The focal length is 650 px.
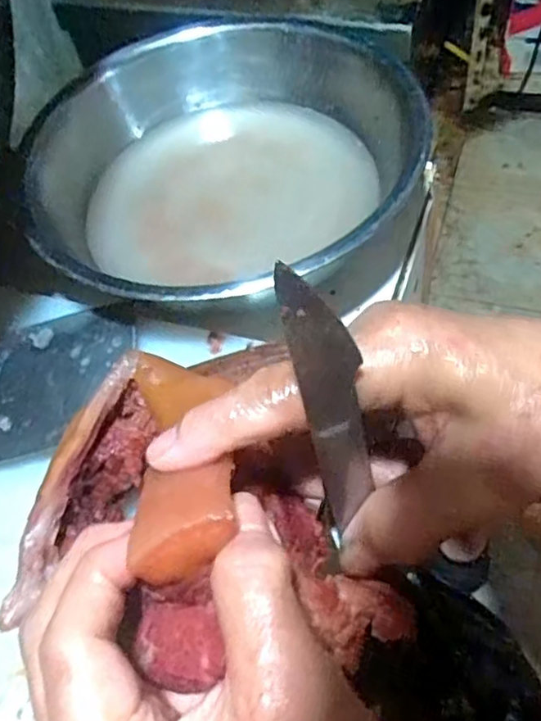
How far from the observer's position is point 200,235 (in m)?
0.49

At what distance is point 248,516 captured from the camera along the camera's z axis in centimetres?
19.6

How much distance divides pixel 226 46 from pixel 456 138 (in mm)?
1133

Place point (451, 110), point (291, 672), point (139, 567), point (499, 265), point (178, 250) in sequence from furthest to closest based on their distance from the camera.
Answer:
1. point (451, 110)
2. point (499, 265)
3. point (178, 250)
4. point (139, 567)
5. point (291, 672)

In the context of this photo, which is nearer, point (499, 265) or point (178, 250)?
point (178, 250)

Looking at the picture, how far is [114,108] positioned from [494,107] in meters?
1.29

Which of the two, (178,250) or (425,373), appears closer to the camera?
(425,373)

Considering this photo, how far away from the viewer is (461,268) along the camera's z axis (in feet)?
4.27

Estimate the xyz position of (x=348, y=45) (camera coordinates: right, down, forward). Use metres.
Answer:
(0.060, -0.242, 0.494)

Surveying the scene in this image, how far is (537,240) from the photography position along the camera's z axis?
1.34m

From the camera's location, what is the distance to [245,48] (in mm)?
525

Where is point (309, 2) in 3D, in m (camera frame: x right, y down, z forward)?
(0.067, -0.610, 1.091)

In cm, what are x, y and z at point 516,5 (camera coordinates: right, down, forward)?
(52.3, -75.6, 136.5)

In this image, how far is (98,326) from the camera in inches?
16.81

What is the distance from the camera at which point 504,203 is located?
55.29 inches

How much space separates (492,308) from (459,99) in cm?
65.0

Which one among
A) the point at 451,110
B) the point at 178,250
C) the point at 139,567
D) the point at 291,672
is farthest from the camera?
the point at 451,110

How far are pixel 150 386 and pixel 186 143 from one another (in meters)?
0.28

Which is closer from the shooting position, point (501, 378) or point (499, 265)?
point (501, 378)

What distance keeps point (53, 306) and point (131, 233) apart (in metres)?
0.08

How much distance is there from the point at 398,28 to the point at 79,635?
3.674 feet

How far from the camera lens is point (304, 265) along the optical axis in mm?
376

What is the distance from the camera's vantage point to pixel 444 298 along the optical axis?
1278mm
